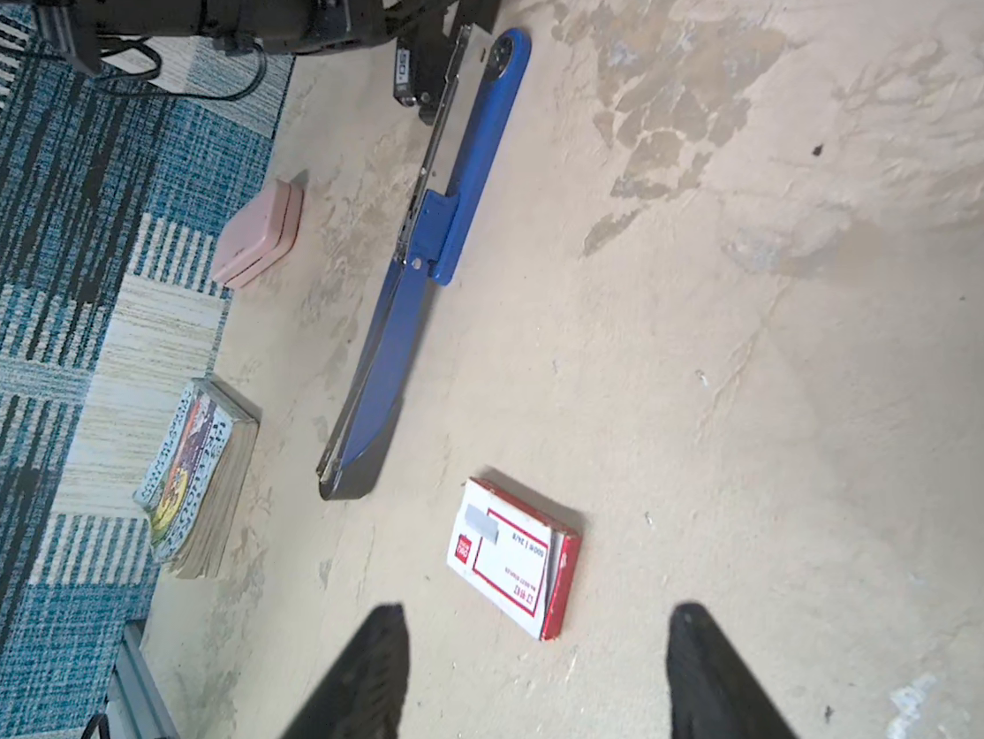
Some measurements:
In the gripper's forward direction, the gap from the tips to the box @ (514, 549) measures 12cm.
